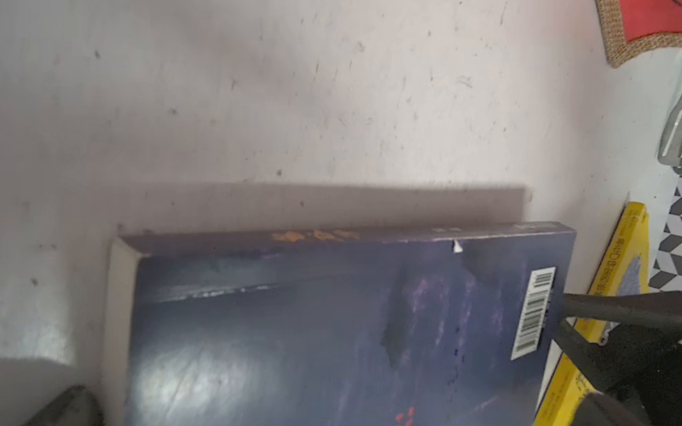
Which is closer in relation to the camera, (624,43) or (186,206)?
(186,206)

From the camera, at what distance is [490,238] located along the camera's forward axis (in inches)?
6.81

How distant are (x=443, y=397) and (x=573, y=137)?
0.579 feet

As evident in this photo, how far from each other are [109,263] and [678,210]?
2.567ft

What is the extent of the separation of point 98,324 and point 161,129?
4.0 cm

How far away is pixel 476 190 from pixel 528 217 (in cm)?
6.6

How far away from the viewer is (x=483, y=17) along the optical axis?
0.179 metres

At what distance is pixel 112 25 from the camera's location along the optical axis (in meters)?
0.082

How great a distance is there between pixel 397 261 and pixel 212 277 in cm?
6.0

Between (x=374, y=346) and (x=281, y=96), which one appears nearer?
(x=281, y=96)

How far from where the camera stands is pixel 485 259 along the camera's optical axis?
6.85 inches

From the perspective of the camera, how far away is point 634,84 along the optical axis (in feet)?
1.155

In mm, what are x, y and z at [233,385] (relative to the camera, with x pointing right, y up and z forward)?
(-24, -36, 104)

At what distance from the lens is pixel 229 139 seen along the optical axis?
109 mm

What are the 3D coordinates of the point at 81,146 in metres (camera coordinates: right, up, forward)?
(-0.049, 0.012, 0.082)

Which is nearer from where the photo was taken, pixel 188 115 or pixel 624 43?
pixel 188 115

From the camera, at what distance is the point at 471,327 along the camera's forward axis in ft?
0.578

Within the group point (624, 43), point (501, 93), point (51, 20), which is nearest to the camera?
point (51, 20)

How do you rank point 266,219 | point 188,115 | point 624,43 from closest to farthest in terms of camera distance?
1. point 188,115
2. point 266,219
3. point 624,43

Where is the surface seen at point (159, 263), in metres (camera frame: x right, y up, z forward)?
(-0.034, -0.009, 0.085)

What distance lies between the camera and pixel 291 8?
0.113 m

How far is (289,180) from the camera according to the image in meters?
0.126

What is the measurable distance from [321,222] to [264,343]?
42 millimetres
